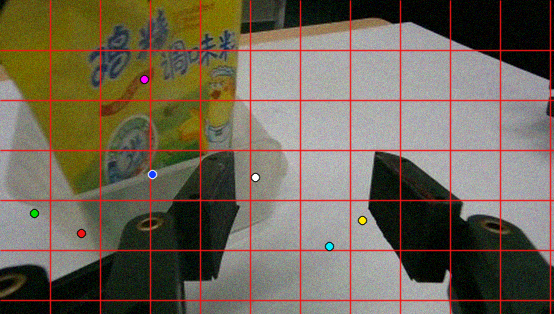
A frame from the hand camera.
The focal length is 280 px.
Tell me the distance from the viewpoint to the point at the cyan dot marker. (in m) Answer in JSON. {"answer_m": 0.21}
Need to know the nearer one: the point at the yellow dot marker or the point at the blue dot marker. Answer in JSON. {"answer": "point at the blue dot marker"}
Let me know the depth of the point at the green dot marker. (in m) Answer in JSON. {"answer_m": 0.21}
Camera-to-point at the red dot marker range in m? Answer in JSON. {"answer_m": 0.14}
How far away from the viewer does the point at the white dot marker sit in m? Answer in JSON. {"answer_m": 0.17}
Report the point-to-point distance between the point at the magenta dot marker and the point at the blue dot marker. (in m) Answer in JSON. {"answer_m": 0.05}
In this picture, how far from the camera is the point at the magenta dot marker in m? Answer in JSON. {"answer_m": 0.14}
